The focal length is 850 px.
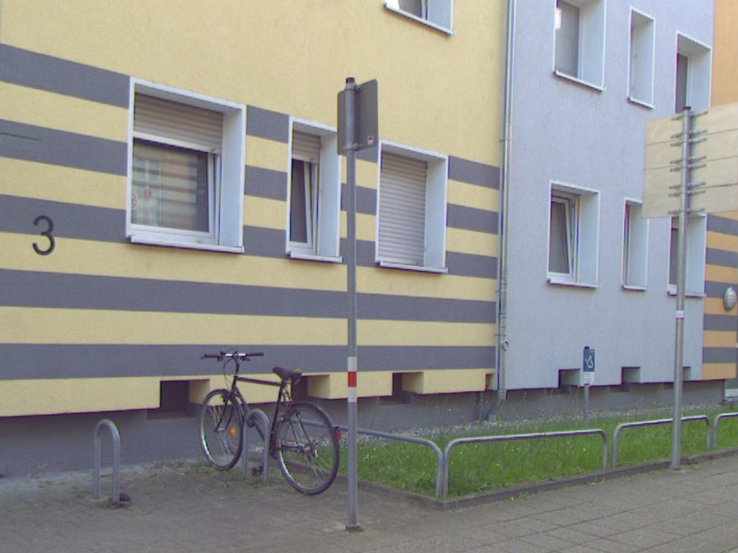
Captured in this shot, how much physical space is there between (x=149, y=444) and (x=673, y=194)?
5811 millimetres

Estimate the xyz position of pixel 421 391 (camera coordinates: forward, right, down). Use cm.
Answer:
(1030, 60, 134)

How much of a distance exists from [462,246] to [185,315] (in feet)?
13.9

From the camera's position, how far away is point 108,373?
6907 millimetres

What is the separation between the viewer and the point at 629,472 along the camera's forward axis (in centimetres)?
823

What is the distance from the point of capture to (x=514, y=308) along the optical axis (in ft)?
37.9

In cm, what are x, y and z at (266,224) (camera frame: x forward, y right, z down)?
(829, -102, -49)

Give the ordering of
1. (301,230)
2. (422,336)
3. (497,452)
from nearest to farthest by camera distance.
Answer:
(497,452) → (301,230) → (422,336)

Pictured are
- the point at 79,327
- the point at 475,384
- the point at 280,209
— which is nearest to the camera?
the point at 79,327

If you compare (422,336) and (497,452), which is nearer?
(497,452)

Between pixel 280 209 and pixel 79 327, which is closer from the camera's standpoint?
pixel 79 327

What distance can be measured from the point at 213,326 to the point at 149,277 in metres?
0.85

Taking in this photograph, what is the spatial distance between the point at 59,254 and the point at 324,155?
347 centimetres

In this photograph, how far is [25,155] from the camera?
21.0 feet

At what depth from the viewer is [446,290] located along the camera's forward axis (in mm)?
10468

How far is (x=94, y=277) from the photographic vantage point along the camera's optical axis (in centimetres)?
685

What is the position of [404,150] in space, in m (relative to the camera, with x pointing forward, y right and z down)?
(10.26, 0.38, -1.43)

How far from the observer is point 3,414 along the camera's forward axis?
6.37 metres

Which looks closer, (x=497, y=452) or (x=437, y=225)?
(x=497, y=452)

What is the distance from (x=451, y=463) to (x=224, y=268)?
8.85 feet

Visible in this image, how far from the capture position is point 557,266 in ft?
44.1

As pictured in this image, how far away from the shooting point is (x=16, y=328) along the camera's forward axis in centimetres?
635

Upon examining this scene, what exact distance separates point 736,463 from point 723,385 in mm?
7279
